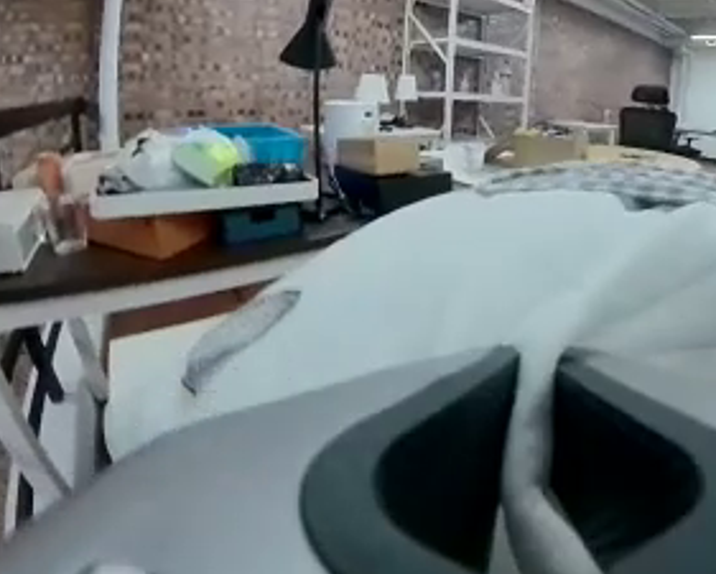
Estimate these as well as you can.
### Does the point at (388, 24) appear deeper in the image than the point at (363, 118)?
yes

### Does the point at (281, 82) appear deeper in the image than the point at (551, 21)?
no

### Does the point at (401, 103) appear deeper in the image than the point at (408, 80)?
yes

